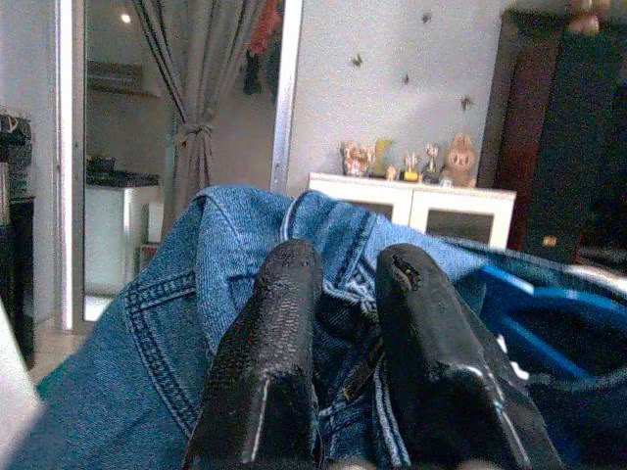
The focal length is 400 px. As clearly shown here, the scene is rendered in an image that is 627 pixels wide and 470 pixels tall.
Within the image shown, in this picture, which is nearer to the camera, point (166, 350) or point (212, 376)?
point (212, 376)

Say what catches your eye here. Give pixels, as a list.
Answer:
- hanger (544, 324)

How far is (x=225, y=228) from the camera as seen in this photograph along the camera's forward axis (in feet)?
0.41

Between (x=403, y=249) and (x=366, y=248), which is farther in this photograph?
(x=366, y=248)

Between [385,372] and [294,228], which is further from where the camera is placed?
[294,228]

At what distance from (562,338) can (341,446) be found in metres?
0.11

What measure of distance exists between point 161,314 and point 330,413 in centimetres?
5.8

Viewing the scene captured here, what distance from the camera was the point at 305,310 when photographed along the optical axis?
0.07m

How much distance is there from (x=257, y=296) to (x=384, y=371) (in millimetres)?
33

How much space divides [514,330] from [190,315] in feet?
0.38

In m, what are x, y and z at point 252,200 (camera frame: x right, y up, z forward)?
(-0.022, 0.012, 0.137)

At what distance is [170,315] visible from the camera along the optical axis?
116mm

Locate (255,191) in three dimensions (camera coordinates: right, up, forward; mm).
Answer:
(-22, 15, 140)

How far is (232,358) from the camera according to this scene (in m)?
0.06

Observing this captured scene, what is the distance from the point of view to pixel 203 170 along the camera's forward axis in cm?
138.4

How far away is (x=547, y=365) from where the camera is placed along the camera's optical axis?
0.465 ft

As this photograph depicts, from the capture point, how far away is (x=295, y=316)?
2.62 inches

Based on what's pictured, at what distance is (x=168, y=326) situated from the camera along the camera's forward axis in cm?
11.5
